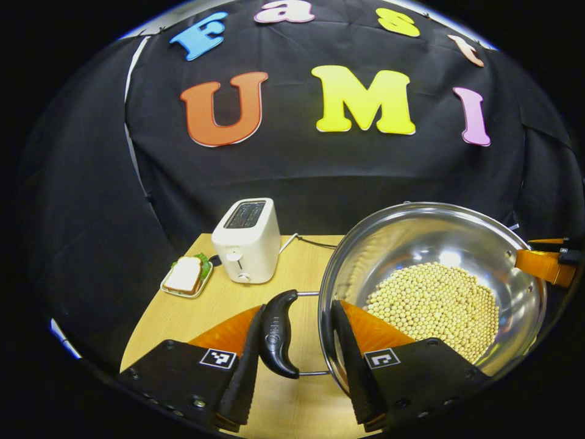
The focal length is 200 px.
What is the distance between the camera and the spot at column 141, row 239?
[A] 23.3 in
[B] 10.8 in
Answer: [A] 23.3 in
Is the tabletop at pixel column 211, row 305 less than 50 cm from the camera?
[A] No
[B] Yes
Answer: [B] Yes
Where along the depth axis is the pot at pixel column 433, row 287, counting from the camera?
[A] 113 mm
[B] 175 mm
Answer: [B] 175 mm
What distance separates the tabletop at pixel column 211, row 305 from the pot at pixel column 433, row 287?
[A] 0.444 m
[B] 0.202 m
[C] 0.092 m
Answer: [A] 0.444 m
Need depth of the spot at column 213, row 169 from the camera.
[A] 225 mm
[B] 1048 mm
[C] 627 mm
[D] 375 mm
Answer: [C] 627 mm
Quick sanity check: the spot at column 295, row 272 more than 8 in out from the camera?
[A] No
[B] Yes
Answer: [B] Yes
